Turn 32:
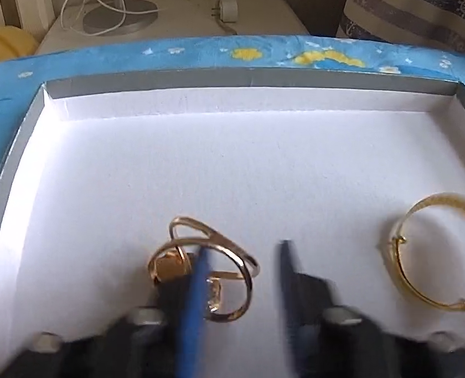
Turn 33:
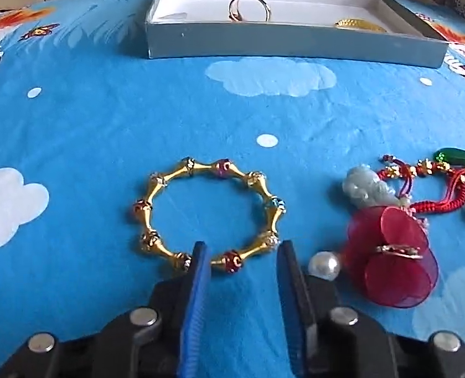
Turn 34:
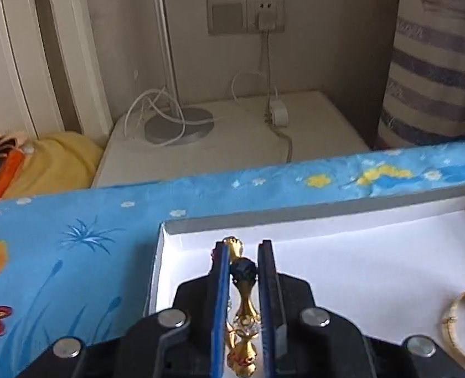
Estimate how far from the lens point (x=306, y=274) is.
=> 9.1 in or so.
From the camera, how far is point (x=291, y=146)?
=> 24.4 in, roughly.
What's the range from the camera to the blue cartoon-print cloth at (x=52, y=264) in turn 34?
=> 9.6 in, roughly.
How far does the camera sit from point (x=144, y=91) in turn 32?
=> Point (x=144, y=91) in turn 32 sits about 7.2 in away.
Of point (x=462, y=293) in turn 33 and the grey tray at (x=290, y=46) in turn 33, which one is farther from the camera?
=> The grey tray at (x=290, y=46) in turn 33 sits farther back.
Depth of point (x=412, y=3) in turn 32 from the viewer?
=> The depth is 16.4 in.
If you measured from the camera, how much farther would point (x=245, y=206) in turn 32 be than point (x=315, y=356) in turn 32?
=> Something like 3.7 in.
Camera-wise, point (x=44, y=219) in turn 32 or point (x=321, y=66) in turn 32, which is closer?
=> That would be point (x=44, y=219) in turn 32.
